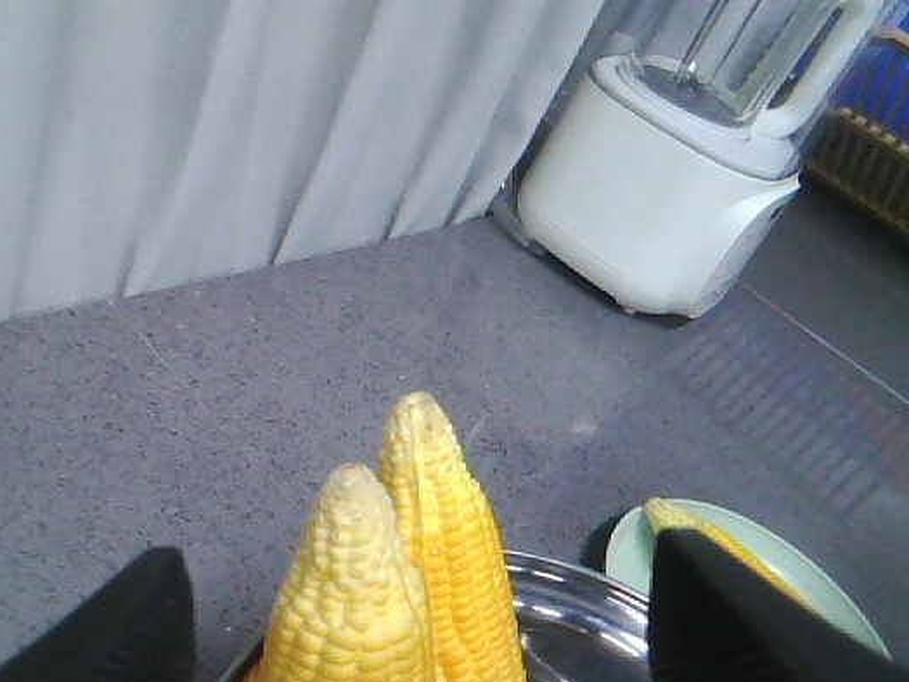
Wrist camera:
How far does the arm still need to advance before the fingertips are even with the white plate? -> 13.3 inches
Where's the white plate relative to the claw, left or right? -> Right
